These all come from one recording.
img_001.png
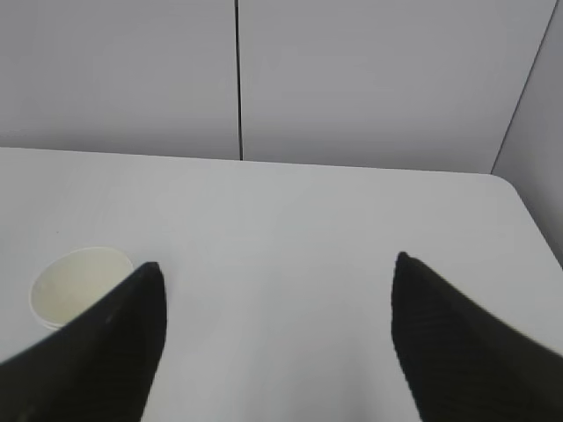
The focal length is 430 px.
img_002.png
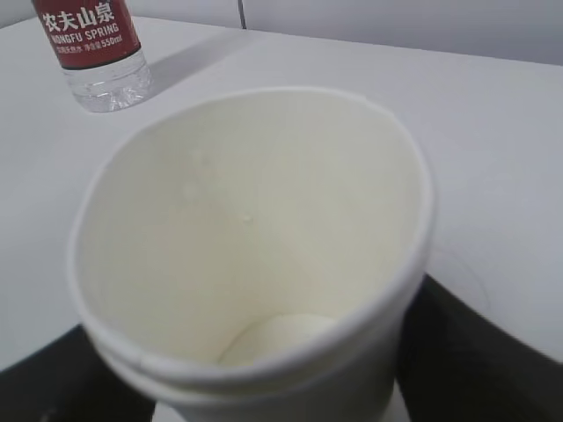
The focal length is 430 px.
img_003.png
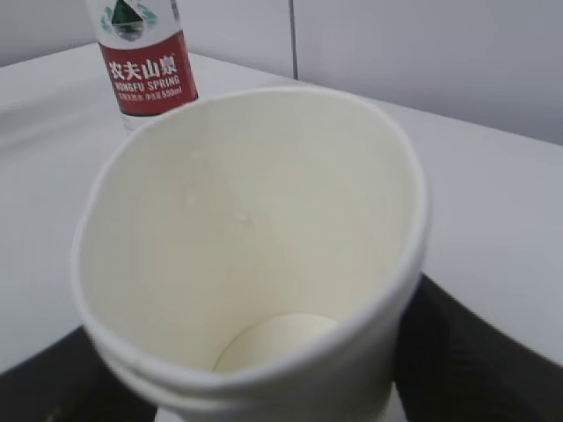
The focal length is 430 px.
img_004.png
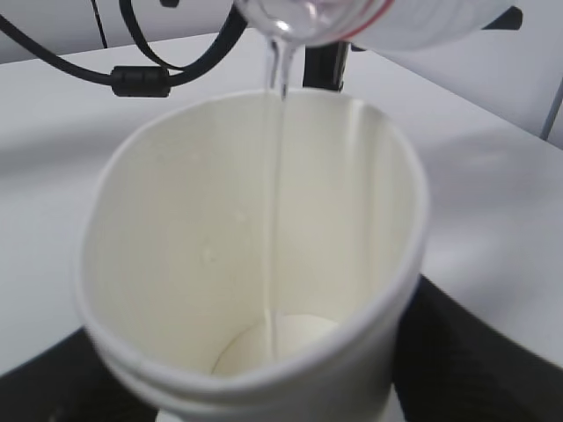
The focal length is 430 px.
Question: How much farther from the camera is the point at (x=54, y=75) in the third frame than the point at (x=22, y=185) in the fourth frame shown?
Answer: 0.276 meters.

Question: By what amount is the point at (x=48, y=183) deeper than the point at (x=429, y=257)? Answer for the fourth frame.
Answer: About 0.088 meters.

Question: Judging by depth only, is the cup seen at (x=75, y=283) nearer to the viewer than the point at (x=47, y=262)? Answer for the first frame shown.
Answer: Yep.

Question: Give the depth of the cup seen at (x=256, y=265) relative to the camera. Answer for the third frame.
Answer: About 0.146 meters.

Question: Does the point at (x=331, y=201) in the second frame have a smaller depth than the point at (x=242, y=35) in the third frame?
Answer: Yep.

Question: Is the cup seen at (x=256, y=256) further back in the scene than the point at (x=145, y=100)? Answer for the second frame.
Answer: Nope.

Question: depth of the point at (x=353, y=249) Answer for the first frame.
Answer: About 0.476 meters.

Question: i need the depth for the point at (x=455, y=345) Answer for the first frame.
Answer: About 0.087 meters.

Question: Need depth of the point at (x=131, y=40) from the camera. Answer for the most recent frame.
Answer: About 0.666 meters.

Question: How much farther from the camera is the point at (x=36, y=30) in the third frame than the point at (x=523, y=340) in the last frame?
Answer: 0.514 meters.

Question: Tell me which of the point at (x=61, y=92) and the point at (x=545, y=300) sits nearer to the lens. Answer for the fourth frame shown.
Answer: The point at (x=545, y=300).

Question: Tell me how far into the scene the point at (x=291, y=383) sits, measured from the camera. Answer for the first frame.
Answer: About 0.358 meters.

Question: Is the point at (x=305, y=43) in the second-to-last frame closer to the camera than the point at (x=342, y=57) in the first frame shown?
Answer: Yep.

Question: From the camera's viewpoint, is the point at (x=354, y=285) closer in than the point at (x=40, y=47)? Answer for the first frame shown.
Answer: Yep.

